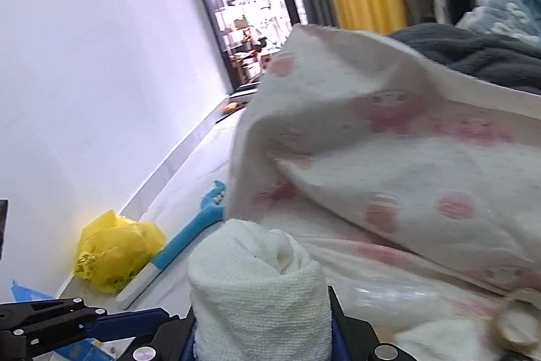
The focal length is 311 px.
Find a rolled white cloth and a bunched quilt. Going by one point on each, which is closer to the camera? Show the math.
Rolled white cloth: pixel (261, 317), depth: about 7.8 cm
Bunched quilt: pixel (442, 157), depth: about 21.2 cm
Comparison: 7.8 < 21.2
Closer to the camera: rolled white cloth
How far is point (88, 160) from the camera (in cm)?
106.5
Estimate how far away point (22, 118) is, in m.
0.769
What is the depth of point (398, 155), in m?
0.242
